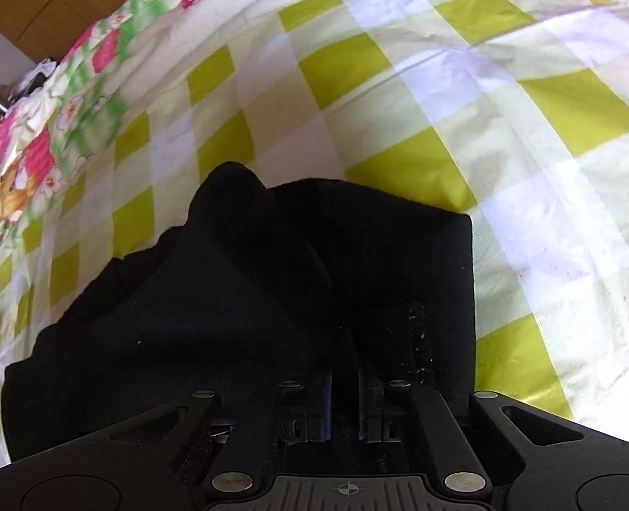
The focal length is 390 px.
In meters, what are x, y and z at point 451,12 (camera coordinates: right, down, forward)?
(0.092, -0.174, 0.231)

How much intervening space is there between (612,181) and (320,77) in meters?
0.194

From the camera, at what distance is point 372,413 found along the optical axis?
3.78 inches

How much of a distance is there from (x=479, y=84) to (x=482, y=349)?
142mm

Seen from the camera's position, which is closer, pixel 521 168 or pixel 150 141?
pixel 521 168

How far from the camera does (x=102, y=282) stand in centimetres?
29.7

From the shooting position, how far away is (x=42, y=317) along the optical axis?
0.349 metres

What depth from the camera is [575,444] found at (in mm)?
56

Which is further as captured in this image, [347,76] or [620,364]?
[347,76]

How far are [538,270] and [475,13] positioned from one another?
7.57 inches

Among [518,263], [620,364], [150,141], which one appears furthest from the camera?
[150,141]

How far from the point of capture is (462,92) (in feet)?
0.639

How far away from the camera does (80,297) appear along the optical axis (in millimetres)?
295

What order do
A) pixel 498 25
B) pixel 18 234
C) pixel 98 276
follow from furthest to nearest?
pixel 18 234
pixel 98 276
pixel 498 25

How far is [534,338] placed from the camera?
140 millimetres

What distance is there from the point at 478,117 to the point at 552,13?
0.397 ft

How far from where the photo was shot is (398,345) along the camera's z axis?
0.133 metres

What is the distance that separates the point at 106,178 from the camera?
374mm

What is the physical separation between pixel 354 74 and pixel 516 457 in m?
0.238

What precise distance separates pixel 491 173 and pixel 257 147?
0.161 m

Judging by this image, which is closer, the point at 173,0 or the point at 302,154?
the point at 302,154

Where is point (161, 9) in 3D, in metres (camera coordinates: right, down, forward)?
(-0.265, -0.411, 0.539)

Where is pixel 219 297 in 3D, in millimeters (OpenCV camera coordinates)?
(-41, 17, 165)
